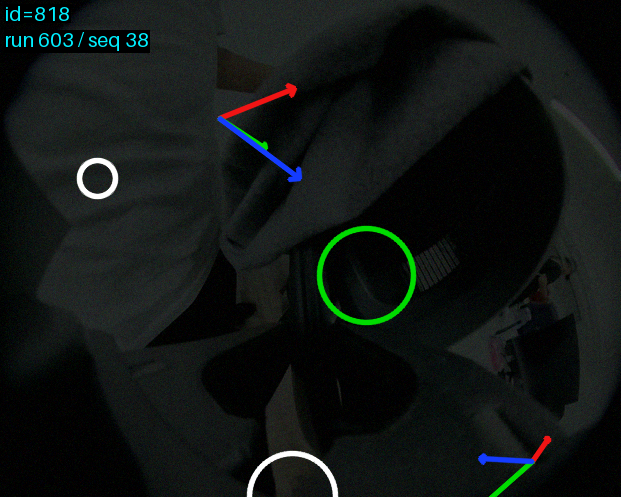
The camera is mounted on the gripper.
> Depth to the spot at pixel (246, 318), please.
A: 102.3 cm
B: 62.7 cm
A: 102.3 cm
